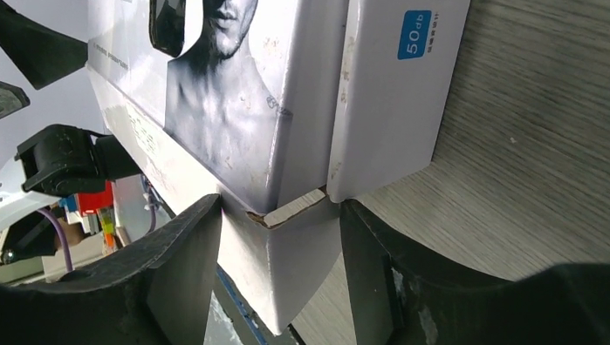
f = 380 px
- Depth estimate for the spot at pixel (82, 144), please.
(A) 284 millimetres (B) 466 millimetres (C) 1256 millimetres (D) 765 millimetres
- (B)
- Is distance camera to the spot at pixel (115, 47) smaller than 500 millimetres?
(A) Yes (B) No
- (A)
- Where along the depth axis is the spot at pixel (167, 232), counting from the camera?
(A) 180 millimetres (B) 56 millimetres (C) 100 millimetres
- (C)
